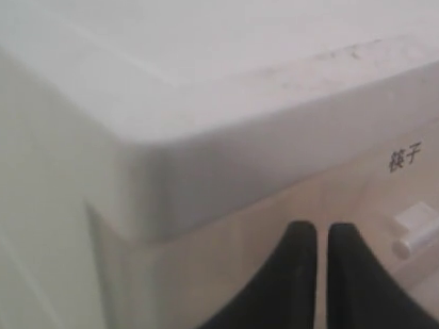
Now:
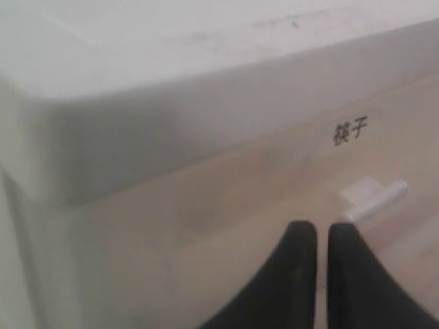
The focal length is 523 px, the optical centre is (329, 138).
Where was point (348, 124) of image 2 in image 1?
[403, 150]
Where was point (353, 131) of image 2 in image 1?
[407, 157]
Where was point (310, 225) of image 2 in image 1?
on the gripper
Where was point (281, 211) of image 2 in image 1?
hidden
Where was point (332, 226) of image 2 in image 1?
on the gripper
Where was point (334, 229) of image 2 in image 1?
on the gripper
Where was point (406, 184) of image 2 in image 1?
out of view
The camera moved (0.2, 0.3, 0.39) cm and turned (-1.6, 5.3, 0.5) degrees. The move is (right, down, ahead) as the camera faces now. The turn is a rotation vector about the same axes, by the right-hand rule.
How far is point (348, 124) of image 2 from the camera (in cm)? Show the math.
In image 1: (403, 150)
Lens distortion: small
Corrected for the turn = (403, 150) rotated by (1.6, -5.3, -0.5) degrees = (354, 135)
Disparity in y = 135 − 124 = 11 px
Pixels from centre = 135 − 138 = -3 px
Depth = (focal length × move down − pixels from centre × move ahead) / disparity = (523 × 0.3 − (-3) × 0.39) / 11 = (156.9 − (-1.17)) / 11 = 158.07 / 11 = 14.4 cm
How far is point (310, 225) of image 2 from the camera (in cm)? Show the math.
In image 1: it moves with the camera, so can't triangulate
Estimated depth ≈ 11.1 cm
